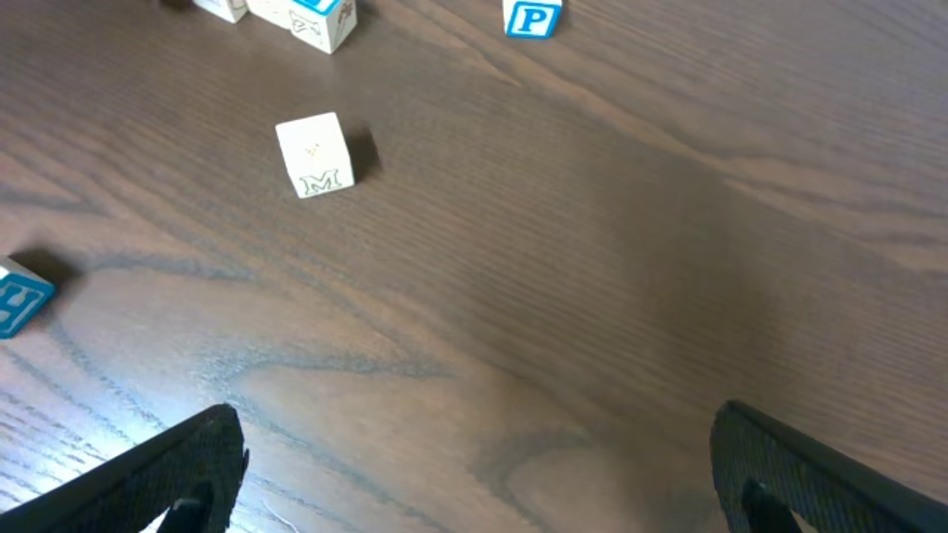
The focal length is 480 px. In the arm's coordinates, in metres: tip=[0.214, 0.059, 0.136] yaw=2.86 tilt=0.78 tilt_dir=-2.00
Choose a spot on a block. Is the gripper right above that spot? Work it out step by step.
Block: at (311, 138)
Where the gripper would land: (428, 435)
Offset right in the picture ≈ -0.064 m
Offset up in the picture ≈ 0.139 m
Picture right, in the arm's axes = (cos(yaw), sin(yaw)) = (cos(2.86), sin(2.86)) = (-0.961, 0.278)
Picture up, in the arm's axes = (-sin(yaw), cos(yaw)) = (-0.278, -0.961)
Move = offset right × picture right + offset up × picture up = -0.064 × (-0.961, 0.278) + 0.139 × (-0.278, -0.961) = (0.023, -0.151) m
Goal = tip + move = (0.214, 0.059) + (0.023, -0.151) = (0.237, -0.092) m
Distance to move = √(0.023² + (-0.151)²) = 0.153 m
Lined up (within 0.02 m)? 0.153 ≥ 0.02, so no
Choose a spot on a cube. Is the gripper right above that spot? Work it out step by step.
Cube: at (331, 21)
Where the gripper would land: (428, 435)
Offset right in the picture ≈ -0.064 m
Offset up in the picture ≈ 0.219 m
Picture right, in the arm's axes = (cos(yaw), sin(yaw)) = (cos(2.86), sin(2.86)) = (-0.961, 0.278)
Picture up, in the arm's axes = (-sin(yaw), cos(yaw)) = (-0.278, -0.961)
Move = offset right × picture right + offset up × picture up = -0.064 × (-0.961, 0.278) + 0.219 × (-0.278, -0.961) = (0.001, -0.228) m
Goal = tip + move = (0.214, 0.059) + (0.001, -0.228) = (0.215, -0.169) m
Distance to move = √(0.001² + (-0.228)²) = 0.228 m
Lined up (within 0.02 m)? 0.228 ≥ 0.02, so no
